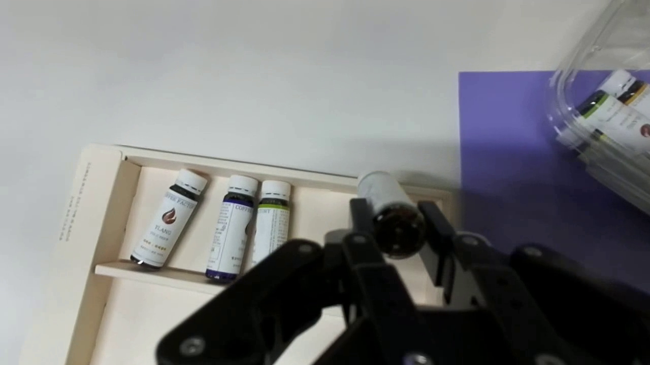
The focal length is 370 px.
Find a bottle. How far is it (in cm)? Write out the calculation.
Location: (152, 250)
Edge pixels: (143, 266), (194, 173)
Span in pixels = √((194 - 143)² + (266 - 173)²) = 106 px
True span ≈ 7.7 cm
Depth = focal length × true span / span in pixels = 370 × 7.7 / 106 = 26.9 cm
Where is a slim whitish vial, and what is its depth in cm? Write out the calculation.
Location: (271, 223)
Edge pixels: (255, 222), (288, 225)
Span in pixels = √((288 - 255)² + (225 - 222)²) = 33 px
True span ≈ 2.4 cm
Depth = focal length × true span / span in pixels = 370 × 2.4 / 33 = 26.9 cm
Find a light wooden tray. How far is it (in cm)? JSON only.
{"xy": [116, 304], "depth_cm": 28.7}
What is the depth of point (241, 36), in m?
0.331
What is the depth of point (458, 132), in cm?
29.4
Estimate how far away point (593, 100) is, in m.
0.272
